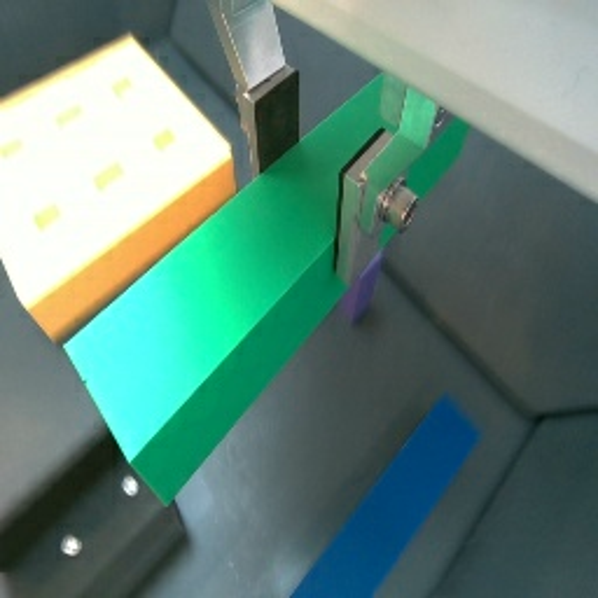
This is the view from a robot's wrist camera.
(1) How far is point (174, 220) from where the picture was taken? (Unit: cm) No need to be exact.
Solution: 39 cm
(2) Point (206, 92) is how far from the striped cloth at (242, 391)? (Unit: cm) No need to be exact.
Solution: not found
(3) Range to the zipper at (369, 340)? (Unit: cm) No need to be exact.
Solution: not visible
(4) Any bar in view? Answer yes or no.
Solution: yes
